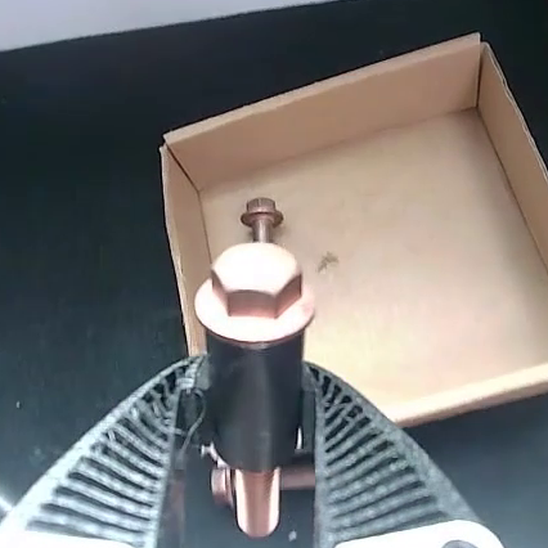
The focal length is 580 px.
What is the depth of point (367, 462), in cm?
9.6
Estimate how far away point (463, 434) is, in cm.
24.6
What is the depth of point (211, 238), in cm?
30.0
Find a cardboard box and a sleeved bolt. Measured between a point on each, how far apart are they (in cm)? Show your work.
Cardboard box: at (429, 246), depth ≈ 26.9 cm
Sleeved bolt: at (255, 299), depth ≈ 10.7 cm
Gap across the image ≈ 7.8 cm
Depth gap = 26.9 - 10.7 = 16.2 cm
Distance = √(gap across the image² + depth gap²) = √(7.8² + 16.2²) = 18.0 cm
